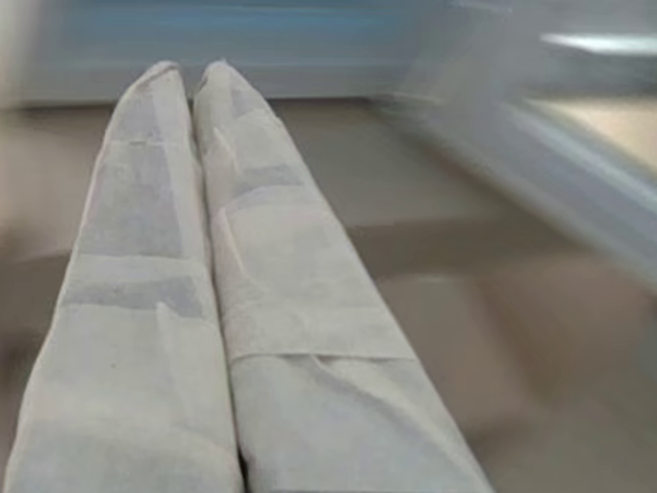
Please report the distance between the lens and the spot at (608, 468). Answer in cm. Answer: 192.9 cm
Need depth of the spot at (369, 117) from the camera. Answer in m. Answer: 0.835 m
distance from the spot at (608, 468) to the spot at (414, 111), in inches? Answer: 50.2 in
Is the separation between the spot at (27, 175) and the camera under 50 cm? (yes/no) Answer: no
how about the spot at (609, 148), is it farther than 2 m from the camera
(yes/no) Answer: no
